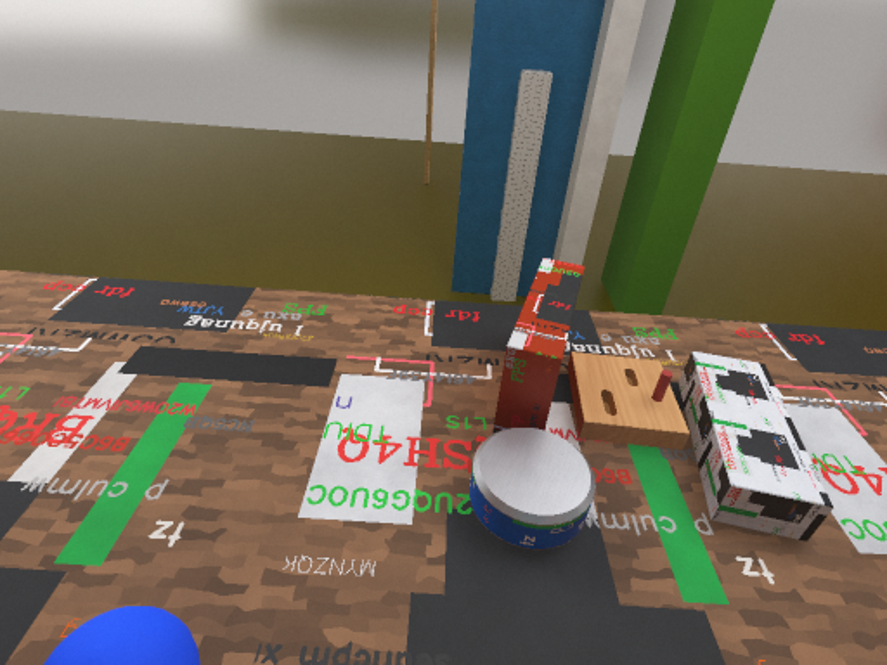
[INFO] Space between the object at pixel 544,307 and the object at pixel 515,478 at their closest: 1.1 centimetres
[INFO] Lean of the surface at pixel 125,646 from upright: 70°
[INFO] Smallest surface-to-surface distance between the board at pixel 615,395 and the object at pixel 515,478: 4.1 centimetres
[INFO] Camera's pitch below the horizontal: 35°
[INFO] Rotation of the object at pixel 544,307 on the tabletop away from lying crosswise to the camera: 71°
